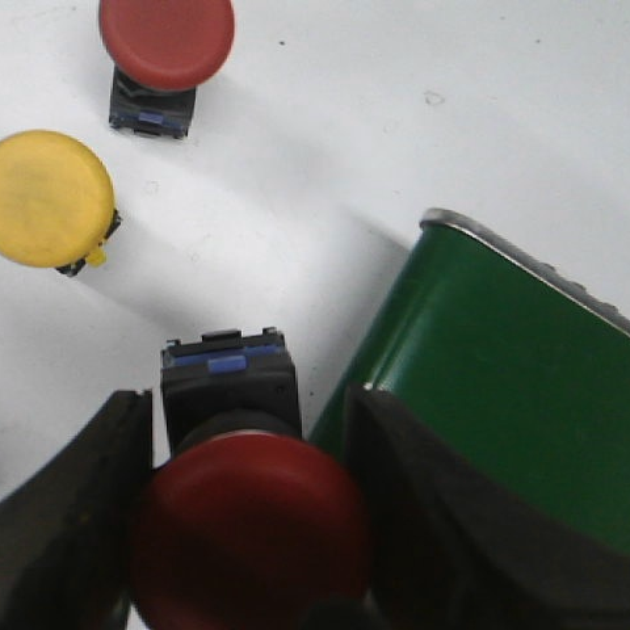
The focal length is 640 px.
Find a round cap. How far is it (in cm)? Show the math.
Position in the image: (171, 45)
Opposite edges: (105, 45), (230, 45)
Size in the image = 230 - 105 = 125 px
True size: about 3.5 cm
Depth = focal length * true size / size in the image = 640 * 3.5 / 125 = 17.9 cm
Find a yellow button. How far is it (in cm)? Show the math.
Position in the image: (40, 190)
Opposite edges: (41, 130), (41, 267)
Size in the image = 267 - 130 = 137 px
True size: about 3.7 cm
Depth = focal length * true size / size in the image = 640 * 3.7 / 137 = 17.3 cm
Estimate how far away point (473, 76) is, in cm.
28.4
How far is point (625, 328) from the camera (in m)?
0.218
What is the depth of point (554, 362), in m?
0.214
